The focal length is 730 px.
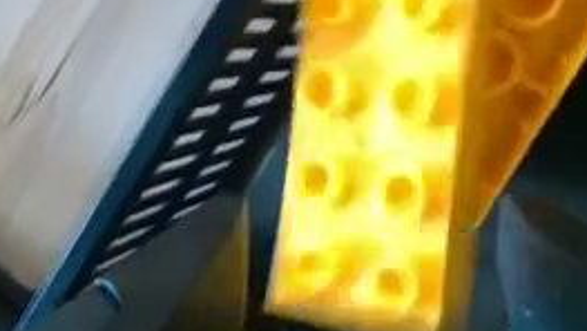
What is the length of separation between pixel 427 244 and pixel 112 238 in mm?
66

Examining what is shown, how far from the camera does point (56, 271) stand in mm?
152

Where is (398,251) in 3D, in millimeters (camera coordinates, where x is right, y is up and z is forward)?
(18, -15, 126)

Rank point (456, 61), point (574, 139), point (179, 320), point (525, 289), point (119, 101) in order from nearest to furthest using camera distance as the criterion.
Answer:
point (179, 320) < point (525, 289) < point (456, 61) < point (574, 139) < point (119, 101)

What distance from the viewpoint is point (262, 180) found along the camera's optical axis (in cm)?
18.9

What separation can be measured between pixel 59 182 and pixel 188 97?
89mm

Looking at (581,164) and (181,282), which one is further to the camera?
(581,164)

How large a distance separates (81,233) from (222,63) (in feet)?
0.15

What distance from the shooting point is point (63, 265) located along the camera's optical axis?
0.15 metres

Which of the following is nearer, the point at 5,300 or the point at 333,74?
the point at 333,74

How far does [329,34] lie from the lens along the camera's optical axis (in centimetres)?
13.2

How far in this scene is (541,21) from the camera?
0.457 feet

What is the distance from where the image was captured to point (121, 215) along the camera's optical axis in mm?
147

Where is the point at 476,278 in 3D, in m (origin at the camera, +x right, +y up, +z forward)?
(0.046, -0.028, 0.182)

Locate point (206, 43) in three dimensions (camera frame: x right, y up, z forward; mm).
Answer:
(-16, 22, 130)

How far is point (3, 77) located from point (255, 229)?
0.08 meters

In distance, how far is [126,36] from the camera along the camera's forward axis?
192mm

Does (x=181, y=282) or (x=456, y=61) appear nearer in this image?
(x=181, y=282)

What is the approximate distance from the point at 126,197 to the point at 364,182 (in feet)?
0.16

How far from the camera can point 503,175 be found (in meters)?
0.15

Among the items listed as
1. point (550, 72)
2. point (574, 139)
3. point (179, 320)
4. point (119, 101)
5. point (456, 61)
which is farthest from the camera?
point (119, 101)

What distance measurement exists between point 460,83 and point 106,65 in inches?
4.26

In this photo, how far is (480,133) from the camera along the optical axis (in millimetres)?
139
